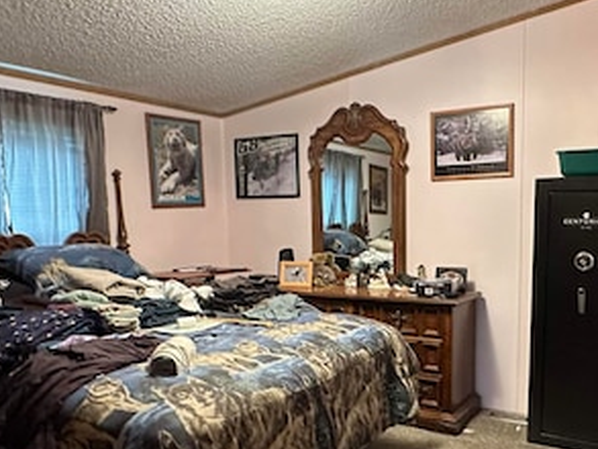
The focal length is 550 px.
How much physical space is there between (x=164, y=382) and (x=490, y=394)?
238 cm

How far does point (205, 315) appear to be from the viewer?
115 inches

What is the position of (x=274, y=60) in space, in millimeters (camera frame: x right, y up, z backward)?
(-129, 1034, -3701)

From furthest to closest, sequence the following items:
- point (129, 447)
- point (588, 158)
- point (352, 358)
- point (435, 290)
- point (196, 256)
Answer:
point (196, 256), point (435, 290), point (588, 158), point (352, 358), point (129, 447)

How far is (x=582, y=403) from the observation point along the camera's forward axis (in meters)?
2.71

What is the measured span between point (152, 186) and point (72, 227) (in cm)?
71

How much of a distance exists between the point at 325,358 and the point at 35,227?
233 centimetres

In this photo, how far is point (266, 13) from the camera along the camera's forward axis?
120 inches

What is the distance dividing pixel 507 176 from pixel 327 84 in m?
1.49

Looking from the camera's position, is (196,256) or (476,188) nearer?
(476,188)

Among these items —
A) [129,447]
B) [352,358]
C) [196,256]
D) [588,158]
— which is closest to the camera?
[129,447]

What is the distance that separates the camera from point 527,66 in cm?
324

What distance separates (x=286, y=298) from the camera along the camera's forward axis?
2.98m

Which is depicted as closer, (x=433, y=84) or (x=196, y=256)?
(x=433, y=84)

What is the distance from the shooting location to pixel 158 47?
11.2ft

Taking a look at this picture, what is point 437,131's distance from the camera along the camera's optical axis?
3.58 m

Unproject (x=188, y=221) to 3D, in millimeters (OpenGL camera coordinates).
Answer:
(-852, 2, -4597)

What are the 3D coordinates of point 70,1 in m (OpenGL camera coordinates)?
(-1.02, 1.01, -2.81)

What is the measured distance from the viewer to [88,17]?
299 cm

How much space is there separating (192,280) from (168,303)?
1.11 metres

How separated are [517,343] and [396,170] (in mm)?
1396

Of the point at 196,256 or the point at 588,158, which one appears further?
the point at 196,256

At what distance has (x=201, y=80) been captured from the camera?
399 cm
